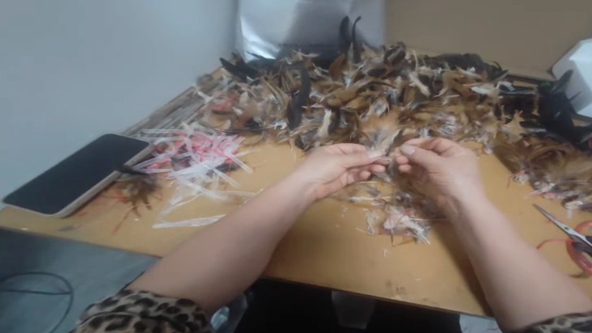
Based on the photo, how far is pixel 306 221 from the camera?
330 mm

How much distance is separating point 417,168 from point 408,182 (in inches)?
3.03

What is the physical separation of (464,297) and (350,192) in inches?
8.95

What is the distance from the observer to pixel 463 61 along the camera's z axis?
0.584 metres

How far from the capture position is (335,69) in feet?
1.510

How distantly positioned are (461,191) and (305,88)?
298mm

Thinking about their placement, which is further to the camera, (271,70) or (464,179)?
(271,70)

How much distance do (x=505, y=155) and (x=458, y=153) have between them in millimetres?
211

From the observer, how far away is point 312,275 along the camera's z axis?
273 mm

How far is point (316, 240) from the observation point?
0.305 meters

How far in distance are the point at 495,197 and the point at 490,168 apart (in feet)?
0.248

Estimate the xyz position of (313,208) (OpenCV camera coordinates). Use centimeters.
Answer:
(2.4, 7.8, 34.6)

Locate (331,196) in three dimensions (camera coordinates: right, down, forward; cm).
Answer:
(5.0, 5.8, 35.9)

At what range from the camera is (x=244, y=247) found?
0.259m

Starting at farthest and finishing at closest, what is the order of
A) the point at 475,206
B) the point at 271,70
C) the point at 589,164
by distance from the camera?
the point at 271,70 > the point at 589,164 > the point at 475,206

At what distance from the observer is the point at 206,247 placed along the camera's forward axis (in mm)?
263

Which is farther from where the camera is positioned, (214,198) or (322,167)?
(214,198)

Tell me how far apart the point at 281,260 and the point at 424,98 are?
354 millimetres

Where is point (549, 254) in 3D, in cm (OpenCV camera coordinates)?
(33.7, 15.3, 25.9)

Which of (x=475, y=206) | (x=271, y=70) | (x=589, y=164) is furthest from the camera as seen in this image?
(x=271, y=70)

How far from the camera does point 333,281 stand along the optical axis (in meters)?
0.265

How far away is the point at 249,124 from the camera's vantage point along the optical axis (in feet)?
1.546
